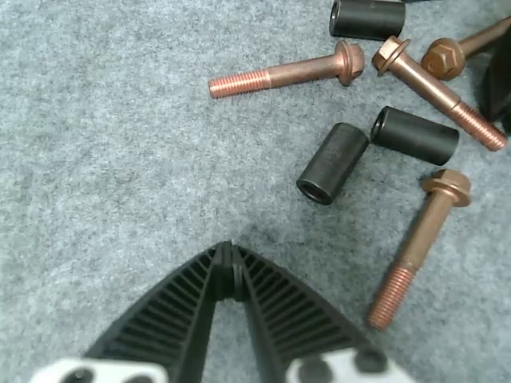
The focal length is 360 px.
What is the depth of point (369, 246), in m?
0.16
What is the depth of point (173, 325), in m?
0.09
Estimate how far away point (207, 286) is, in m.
0.11
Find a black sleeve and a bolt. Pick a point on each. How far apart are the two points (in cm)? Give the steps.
Black sleeve: at (331, 163), depth ≈ 15.4 cm
Bolt: at (417, 247), depth ≈ 15.1 cm
Gap across the image ≈ 5.0 cm
Depth gap = 15.4 − 15.1 = 0.3 cm
Straight-line distance = √(gap across the image² + depth gap²) = √(5.0² + 0.3²) = 5.0 cm
